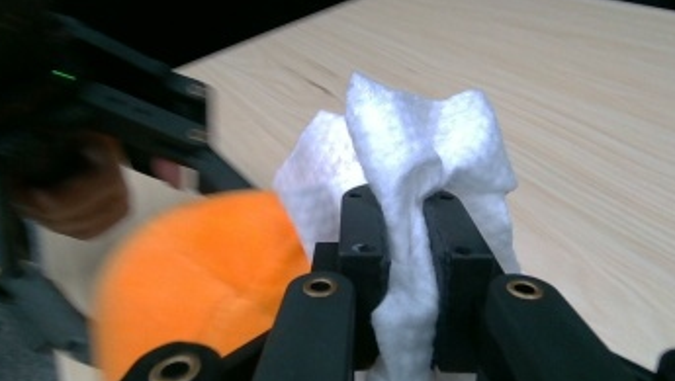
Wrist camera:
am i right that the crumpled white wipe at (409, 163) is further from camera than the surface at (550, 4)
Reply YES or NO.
NO
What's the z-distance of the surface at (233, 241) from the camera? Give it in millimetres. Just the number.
126
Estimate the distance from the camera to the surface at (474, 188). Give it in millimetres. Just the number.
108
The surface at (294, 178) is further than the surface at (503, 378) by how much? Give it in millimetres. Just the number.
65
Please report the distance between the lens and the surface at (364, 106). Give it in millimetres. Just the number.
104
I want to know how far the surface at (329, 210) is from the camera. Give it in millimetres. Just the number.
116
